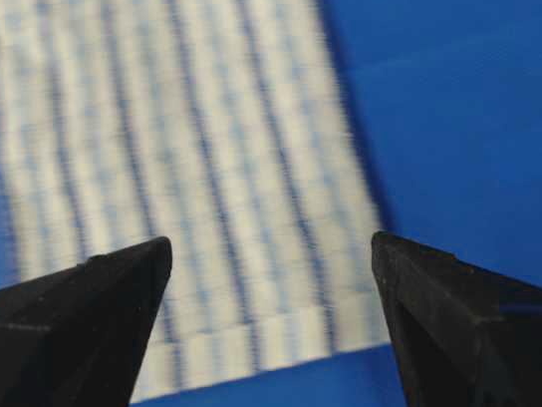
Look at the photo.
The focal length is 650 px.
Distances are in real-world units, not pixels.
**Work out how far pixel (48, 218) is from pixel (351, 370). Answer in a sentence.**
Measured point to point, pixel (48, 218) and pixel (351, 370) are 12.2 cm apart.

**Which sits further from the lens, pixel (48, 218) or pixel (351, 370)? Answer in a sentence.**
Of pixel (351, 370) and pixel (48, 218), the more remote from the camera is pixel (48, 218).

**Looking at this photo, what's the depth of pixel (123, 14)? Answer in a sentence.**
The image puts pixel (123, 14) at a depth of 25.3 cm.

**distance from pixel (458, 18) to pixel (7, 215)? Answer in a sentence.**
As the crow flies, pixel (458, 18) to pixel (7, 215) is 17.9 cm.

